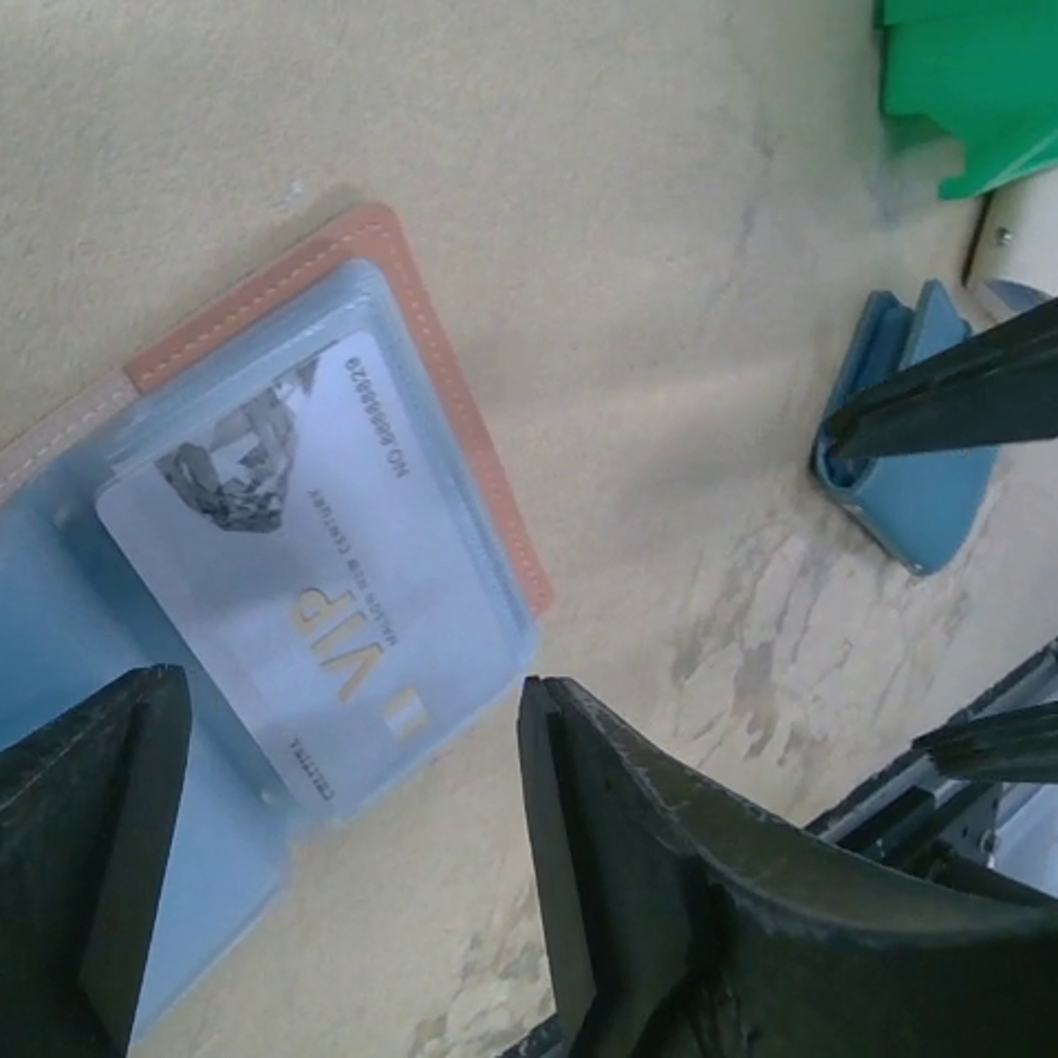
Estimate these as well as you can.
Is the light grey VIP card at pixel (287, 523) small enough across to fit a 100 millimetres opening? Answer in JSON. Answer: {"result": true}
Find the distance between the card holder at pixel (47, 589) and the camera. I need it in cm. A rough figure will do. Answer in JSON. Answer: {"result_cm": 15}
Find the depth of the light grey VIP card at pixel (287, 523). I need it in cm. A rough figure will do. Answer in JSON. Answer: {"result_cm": 16}
